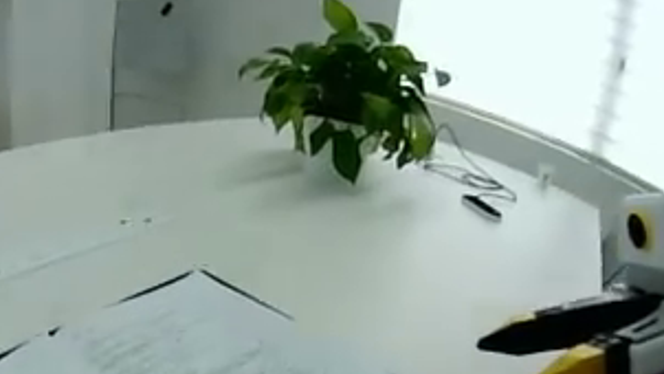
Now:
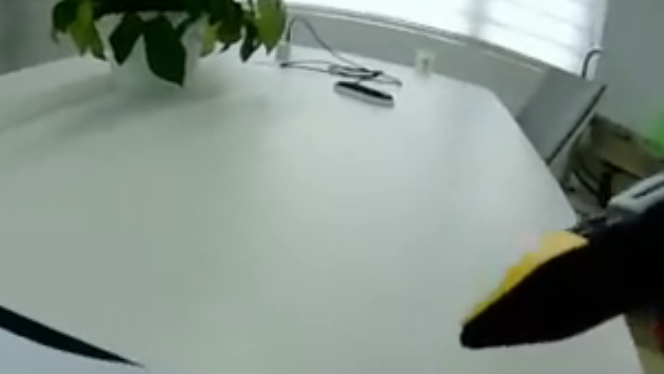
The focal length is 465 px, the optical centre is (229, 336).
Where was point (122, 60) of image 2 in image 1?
[314, 153]
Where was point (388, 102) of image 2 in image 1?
[497, 219]
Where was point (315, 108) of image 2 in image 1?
[445, 215]
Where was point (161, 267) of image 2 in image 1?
[346, 305]
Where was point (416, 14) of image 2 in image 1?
[548, 125]
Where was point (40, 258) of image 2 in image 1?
[282, 285]
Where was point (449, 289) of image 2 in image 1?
hidden
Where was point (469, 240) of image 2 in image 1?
hidden
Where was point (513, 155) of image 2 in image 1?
[579, 275]
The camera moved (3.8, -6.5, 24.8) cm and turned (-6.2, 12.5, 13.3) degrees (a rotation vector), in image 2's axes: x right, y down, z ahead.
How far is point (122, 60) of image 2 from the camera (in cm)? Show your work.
Same point in image 1: (314, 153)
Lens distortion: too large to triangulate
Estimated depth ≈ 54.5 cm
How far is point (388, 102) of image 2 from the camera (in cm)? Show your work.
Same point in image 1: (497, 219)
Lens distortion: too large to triangulate
Estimated depth ≈ 66.8 cm
